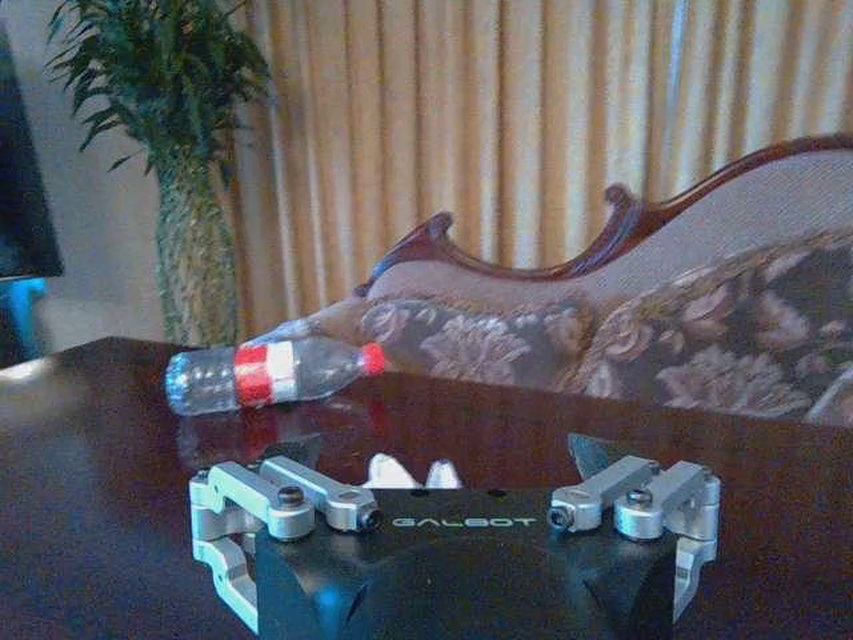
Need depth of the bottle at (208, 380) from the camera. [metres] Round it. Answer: Roughly 0.49 m.
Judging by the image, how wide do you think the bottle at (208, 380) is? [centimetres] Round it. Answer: Roughly 6 cm.
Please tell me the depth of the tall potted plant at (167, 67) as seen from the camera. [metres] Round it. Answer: Roughly 1.80 m.
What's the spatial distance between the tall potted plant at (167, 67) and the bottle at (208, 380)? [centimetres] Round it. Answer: Roughly 175 cm.
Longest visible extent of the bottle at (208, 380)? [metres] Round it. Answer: Roughly 0.21 m.
